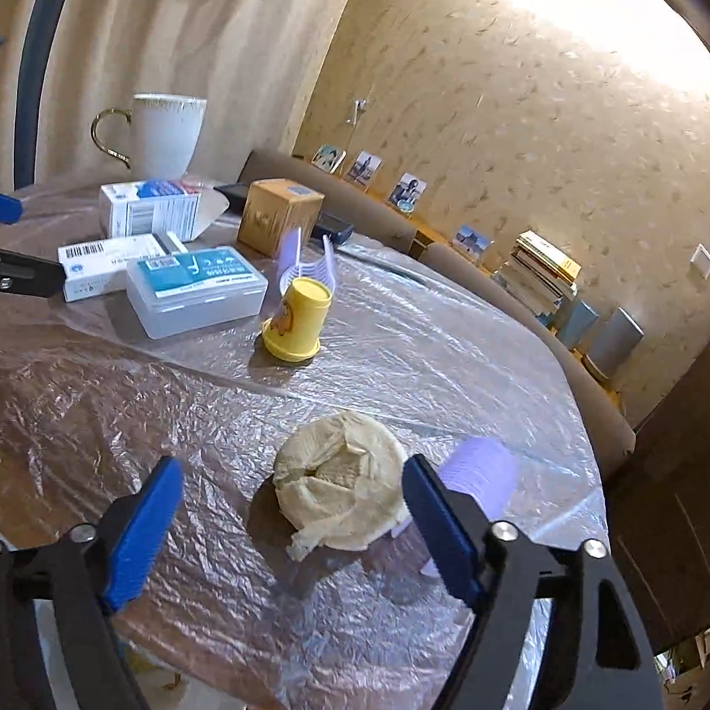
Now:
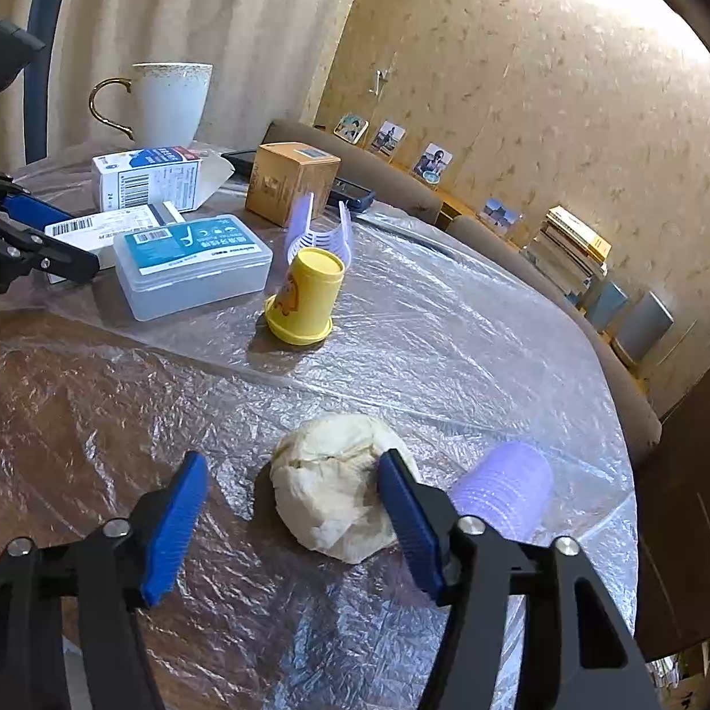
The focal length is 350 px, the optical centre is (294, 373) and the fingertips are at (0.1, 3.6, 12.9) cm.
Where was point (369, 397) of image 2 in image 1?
[353, 405]
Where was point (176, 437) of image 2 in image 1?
[192, 438]
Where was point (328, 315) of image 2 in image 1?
[317, 336]
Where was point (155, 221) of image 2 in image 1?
[161, 249]
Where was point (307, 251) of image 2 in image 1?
[300, 281]
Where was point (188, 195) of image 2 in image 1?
[187, 226]
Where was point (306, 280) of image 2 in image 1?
[300, 306]
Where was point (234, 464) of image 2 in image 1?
[243, 460]
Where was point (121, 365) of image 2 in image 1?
[138, 377]
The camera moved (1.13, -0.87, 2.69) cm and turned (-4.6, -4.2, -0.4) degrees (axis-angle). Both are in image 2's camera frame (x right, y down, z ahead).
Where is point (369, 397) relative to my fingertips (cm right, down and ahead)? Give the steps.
In image 1: (353, 405)
Lens distortion: small
Corrected for the turn = (353, 405) rotated by (4.6, 4.2, 0.4) degrees = (379, 378)
Shift in y = 378 - 397 = -19 px
Pixels from centre = 378 - 373 = 5 px
Depth = (focal length * move down - pixels from centre * move ahead) / shift = (350 * (-0.87) - 5 * 2.69) / (-19) = (-304.5 - 13.45) / (-19) = -317.95 / (-19) = 16.7 cm
Right of the camera = (x - centre x) * depth / focal length = (369 - 294) * 16.7 / 350 = 3.6 cm
Down from the camera = (y - centre y) * depth / focal length = (397 - 373) * 16.7 / 350 = 1.1 cm
Offset = (right, down, depth) - fingertips = (3.6, 1.1, 16.7) - (0.1, 3.6, 12.9) = (3.5, -2.5, 3.8) cm
Is that point where the fingertips would close? no
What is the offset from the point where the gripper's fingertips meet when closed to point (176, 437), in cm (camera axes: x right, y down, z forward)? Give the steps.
In image 1: (192, 438)
Lens distortion: small
Corrected for the turn = (192, 438) rotated by (4.6, 4.2, 0.4) degrees = (220, 408)
Shift in x = 220 - 176 = 44 px
Pixels from centre = 220 - 294 = -74 px
Depth = (focal length * move right - pixels from centre * move ahead) / shift = (350 * 1.13 - (-74) * 2.69) / 44 = (395.5 - (-199.06)) / 44 = 594.56 / 44 = 13.5 cm
Right of the camera ≈ -4.8 cm
Down from the camera ≈ 2.6 cm
Offset = (right, down, depth) - fingertips = (-4.8, 2.6, 13.5) - (0.1, 3.6, 12.9) = (-4.9, -1.0, 0.6) cm
Is that point where the fingertips would close? maybe
